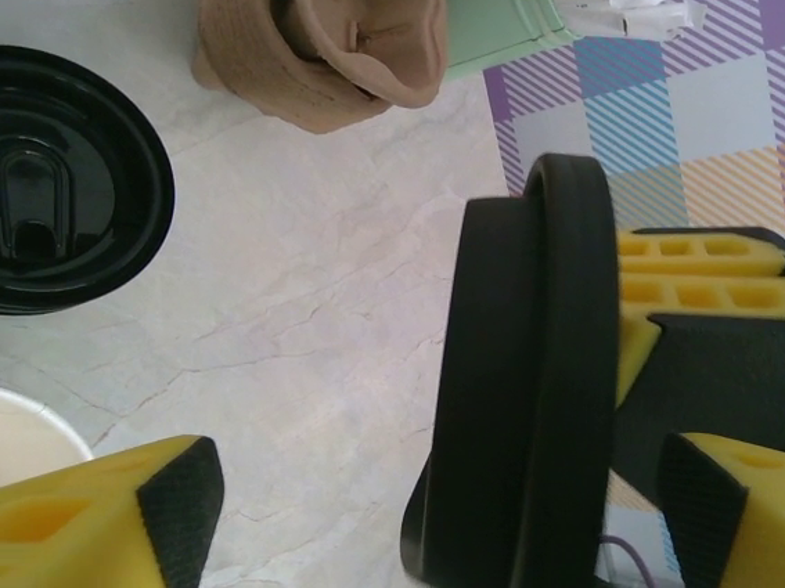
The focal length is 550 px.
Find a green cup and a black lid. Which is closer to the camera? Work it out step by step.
Green cup: at (503, 14), depth ≈ 34.0 cm
Black lid: at (87, 190), depth ≈ 21.0 cm
Comparison: 21.0 < 34.0
Closer: black lid
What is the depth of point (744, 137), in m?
0.531
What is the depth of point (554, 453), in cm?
7.6
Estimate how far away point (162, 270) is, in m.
0.277
